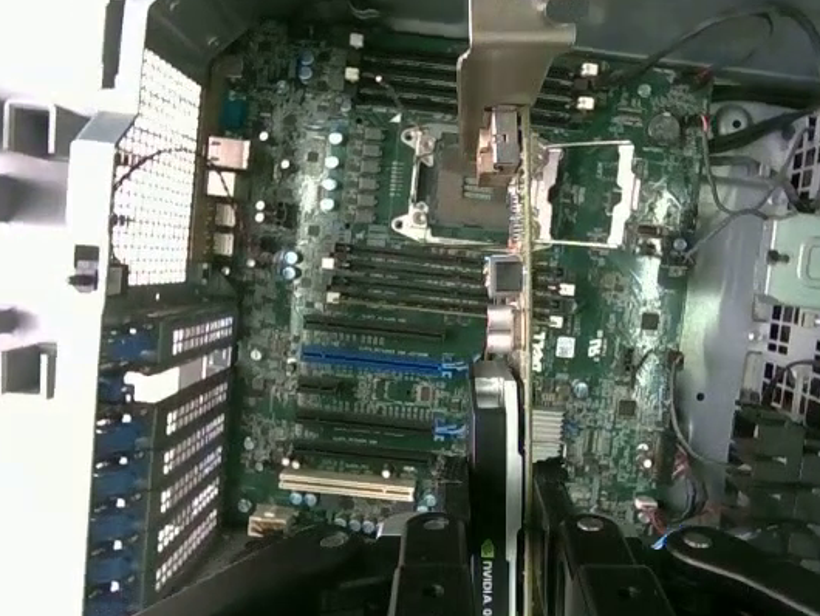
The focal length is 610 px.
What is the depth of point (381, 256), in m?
0.39
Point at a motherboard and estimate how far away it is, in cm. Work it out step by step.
Position in the image: (364, 249)
Opposite edges: (230, 277), (686, 283)
Size in pixels = √((686 − 230)² + (283 − 277)²) = 456 px
Physical size ≈ 29.4 cm
Distance from the camera = focal length × physical size ÷ size in pixels = 610 × 29.4 ÷ 456 = 39.3 cm
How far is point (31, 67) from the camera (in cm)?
39.5
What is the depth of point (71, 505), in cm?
24.4
